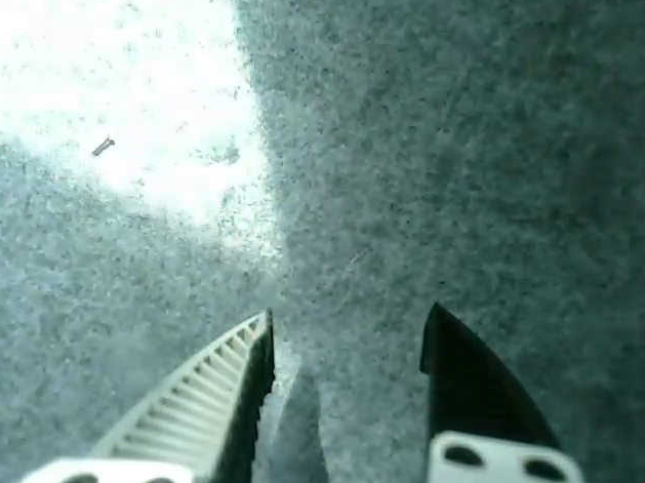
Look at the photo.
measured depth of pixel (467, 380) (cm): 9
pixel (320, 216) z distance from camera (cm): 14
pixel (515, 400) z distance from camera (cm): 9
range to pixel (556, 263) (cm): 13
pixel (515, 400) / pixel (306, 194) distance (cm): 8
